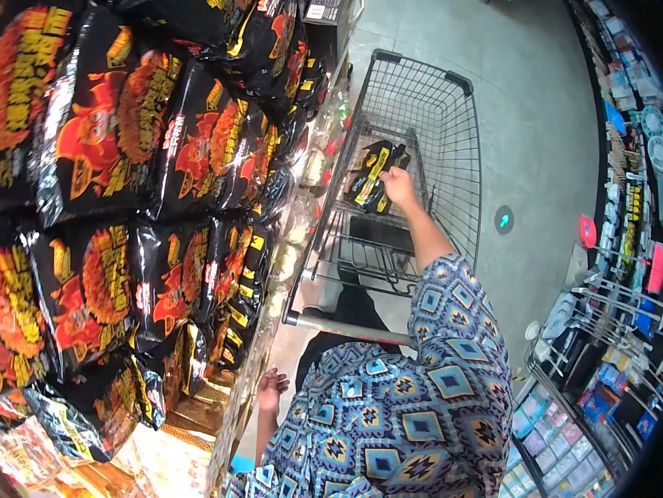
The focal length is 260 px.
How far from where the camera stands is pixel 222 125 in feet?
0.914

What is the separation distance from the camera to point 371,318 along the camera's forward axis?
83.0 centimetres

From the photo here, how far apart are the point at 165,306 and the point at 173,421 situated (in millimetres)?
293

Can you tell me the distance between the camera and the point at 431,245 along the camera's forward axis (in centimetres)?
47.7

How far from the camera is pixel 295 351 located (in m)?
1.504

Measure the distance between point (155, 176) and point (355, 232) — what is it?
689mm

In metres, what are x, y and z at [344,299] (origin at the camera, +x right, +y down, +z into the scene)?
(0.051, 0.190, 0.957)

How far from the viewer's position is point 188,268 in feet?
1.042

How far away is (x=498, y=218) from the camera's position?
4.316 feet

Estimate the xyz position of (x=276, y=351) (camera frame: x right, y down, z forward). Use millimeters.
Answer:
(-333, 634, 1466)

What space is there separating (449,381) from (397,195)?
449 mm

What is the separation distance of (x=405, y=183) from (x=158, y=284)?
1.760 feet

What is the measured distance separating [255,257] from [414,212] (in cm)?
34.8

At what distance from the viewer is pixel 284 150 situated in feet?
1.525

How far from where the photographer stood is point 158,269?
261 millimetres

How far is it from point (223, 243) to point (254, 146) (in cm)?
16.3

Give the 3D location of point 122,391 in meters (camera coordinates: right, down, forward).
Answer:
(-0.300, 0.214, 0.235)

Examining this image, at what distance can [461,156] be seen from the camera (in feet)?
2.204
